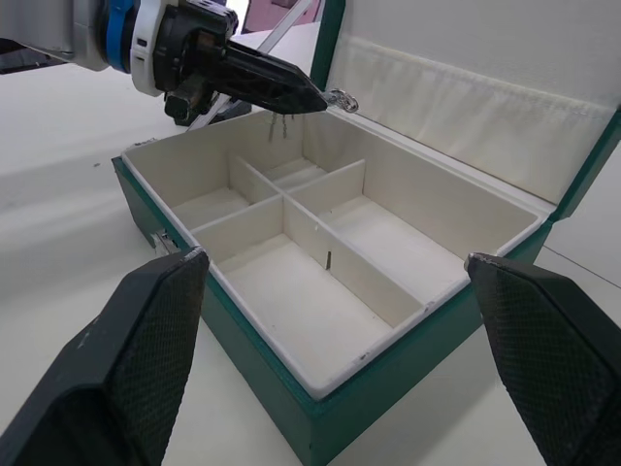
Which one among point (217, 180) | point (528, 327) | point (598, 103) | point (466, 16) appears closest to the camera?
point (528, 327)

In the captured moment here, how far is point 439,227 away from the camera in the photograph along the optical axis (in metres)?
0.272

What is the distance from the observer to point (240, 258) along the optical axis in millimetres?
259

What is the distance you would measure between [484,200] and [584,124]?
0.219 ft

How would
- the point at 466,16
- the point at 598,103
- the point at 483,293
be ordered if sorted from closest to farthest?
the point at 483,293 → the point at 598,103 → the point at 466,16

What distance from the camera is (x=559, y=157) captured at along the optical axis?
223 millimetres

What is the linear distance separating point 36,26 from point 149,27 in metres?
0.065

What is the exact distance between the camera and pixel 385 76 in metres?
0.300

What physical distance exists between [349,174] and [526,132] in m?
0.122

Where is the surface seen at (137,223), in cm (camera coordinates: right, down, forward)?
(-12.9, -0.8, 28.3)

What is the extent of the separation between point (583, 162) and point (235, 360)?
0.225 meters

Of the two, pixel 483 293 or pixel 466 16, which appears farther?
pixel 466 16

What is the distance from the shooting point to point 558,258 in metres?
0.272

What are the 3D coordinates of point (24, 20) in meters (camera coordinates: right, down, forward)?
(-0.156, -0.118, 0.206)

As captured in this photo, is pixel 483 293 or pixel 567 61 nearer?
pixel 483 293

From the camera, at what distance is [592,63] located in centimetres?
20.3

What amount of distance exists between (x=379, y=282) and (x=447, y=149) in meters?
0.122

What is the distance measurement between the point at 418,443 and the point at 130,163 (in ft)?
0.749

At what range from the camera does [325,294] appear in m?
0.237

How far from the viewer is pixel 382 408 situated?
177mm

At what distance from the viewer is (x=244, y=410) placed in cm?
18.9

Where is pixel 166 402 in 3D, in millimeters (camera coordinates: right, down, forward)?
(-27, 32, 72)

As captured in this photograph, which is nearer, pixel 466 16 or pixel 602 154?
pixel 602 154
